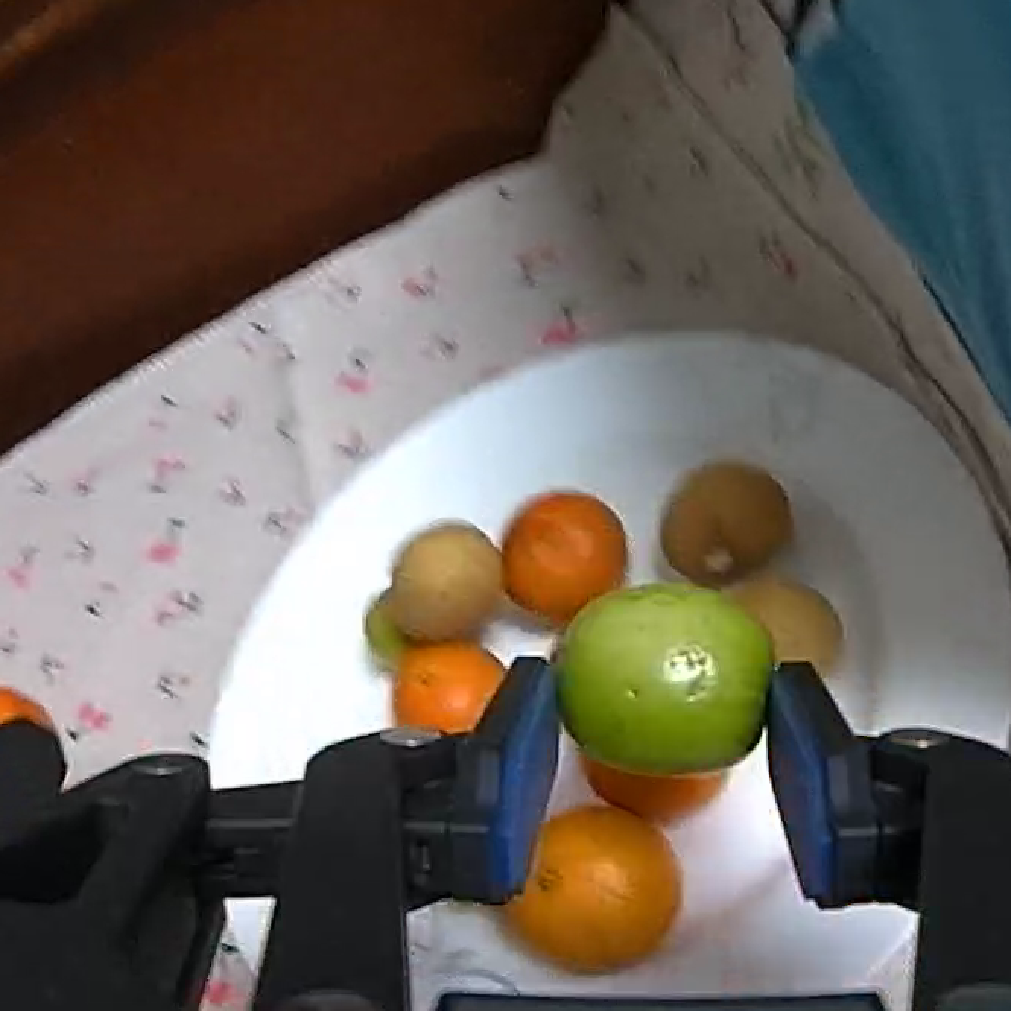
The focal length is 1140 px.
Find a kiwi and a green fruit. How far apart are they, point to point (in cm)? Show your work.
Kiwi: at (727, 520), depth ≈ 25.0 cm
Green fruit: at (659, 671), depth ≈ 13.9 cm
Offset in the image plane ≈ 1.8 cm
Depth offset = 25.0 - 13.9 = 11.1 cm
Distance = √(offset in the image plane² + depth offset²) = √(1.8² + 11.1²) = 11.2 cm
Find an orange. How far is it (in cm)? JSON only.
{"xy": [599, 897], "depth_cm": 19.7}
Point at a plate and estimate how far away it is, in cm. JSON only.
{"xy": [896, 534], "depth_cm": 24.6}
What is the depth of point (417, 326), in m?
0.38
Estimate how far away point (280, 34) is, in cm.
36.8
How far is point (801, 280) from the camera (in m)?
0.29
